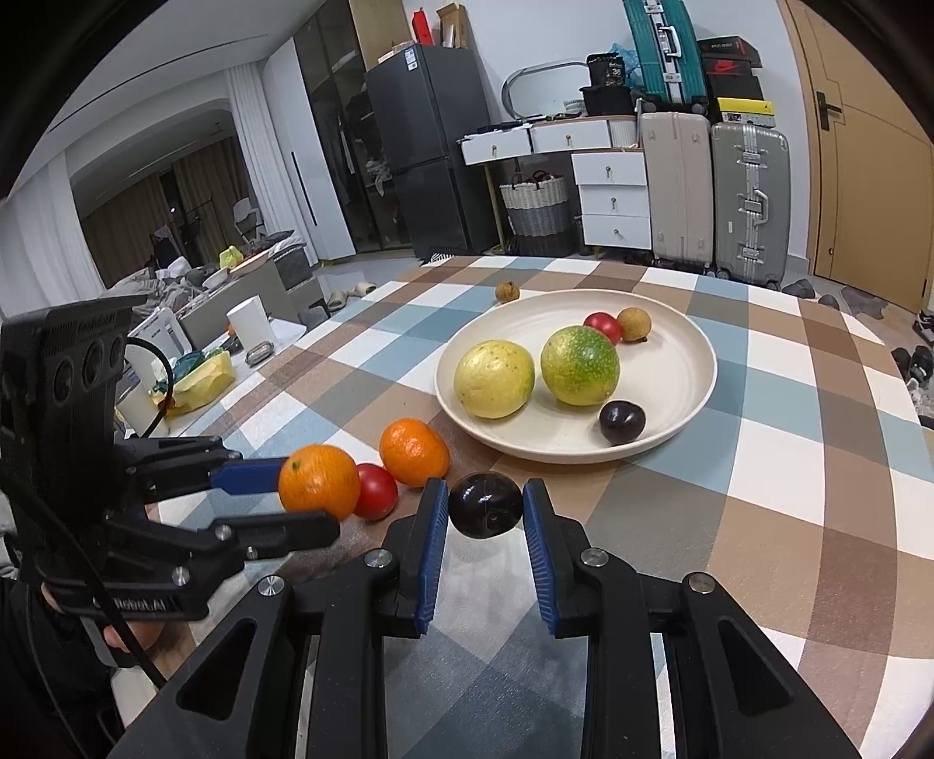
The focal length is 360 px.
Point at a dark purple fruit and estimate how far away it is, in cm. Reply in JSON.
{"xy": [484, 501], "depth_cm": 11.9}
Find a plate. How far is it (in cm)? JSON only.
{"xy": [666, 372], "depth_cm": 23.1}
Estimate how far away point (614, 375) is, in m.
0.199
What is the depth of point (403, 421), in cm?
19.4
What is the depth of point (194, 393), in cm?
53.9
